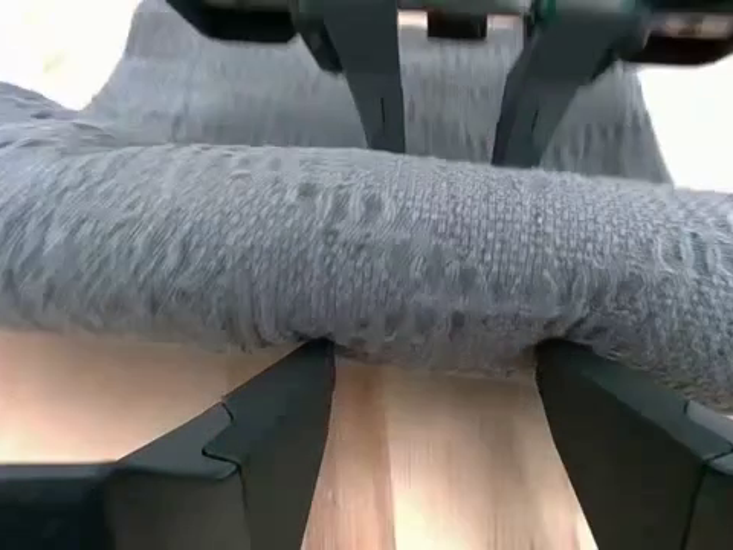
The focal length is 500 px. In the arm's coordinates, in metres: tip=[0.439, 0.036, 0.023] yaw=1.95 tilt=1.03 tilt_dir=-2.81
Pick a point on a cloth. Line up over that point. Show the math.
Cloth: pixel (103, 223)
Going straight down, the gripper lands at: (445, 361)
Error right in the picture ≈ -0.072 m
Error up in the picture ≈ 0.017 m
Picture right, in the arm's axes = (cos(yaw), sin(yaw)) = (cos(1.95), sin(1.95)) = (-0.370, 0.929)
Picture up, in the arm's axes = (-sin(yaw), cos(yaw)) = (-0.929, -0.370)
Move = error right * picture right + error up * picture up = -0.072 * (-0.370, 0.929) + 0.017 * (-0.929, -0.370) = (0.011, -0.073) m
Target = tip + move = (0.439, 0.036) + (0.011, -0.073) = (0.450, -0.037) m
Distance to move = sqrt(0.011^2 + (-0.073)^2) = 0.074 m
Lined up before the move (within 0.02 m)? 0.074 >= 0.02, so no
